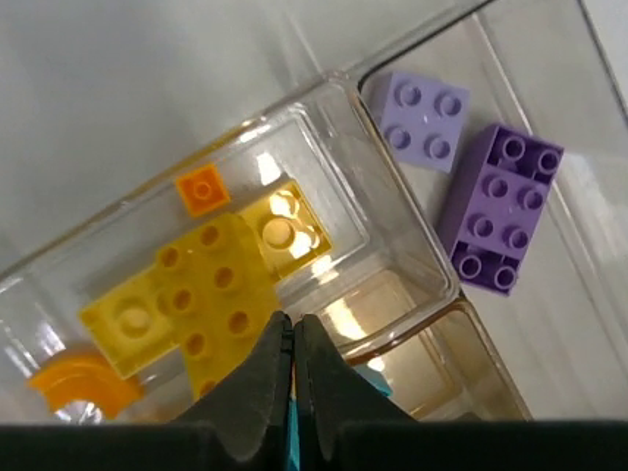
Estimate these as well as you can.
Compute the depth of the spot at pixel x=52, y=82 in camera coordinates.
A. 130 mm
B. 52 mm
C. 82 mm
D. 206 mm
D
Could you estimate how far the spot at pixel x=455, y=398 is from the camera?
A. 61 mm
B. 29 mm
C. 126 mm
D. 261 mm
D
Depth to the spot at pixel x=358, y=338, please.
A. 248 mm
B. 161 mm
A
What is the distance between the camera and the spot at pixel x=282, y=138?
A. 225 mm
B. 109 mm
C. 53 mm
A
How long would a straight line from the spot at pixel x=52, y=82 to the spot at pixel x=291, y=74 be?
A. 918 mm
B. 192 mm
C. 420 mm
D. 88 mm
D
What's the distance from my viewpoint to the spot at pixel x=63, y=322?
A. 223 mm
B. 49 mm
C. 23 mm
D. 104 mm
A
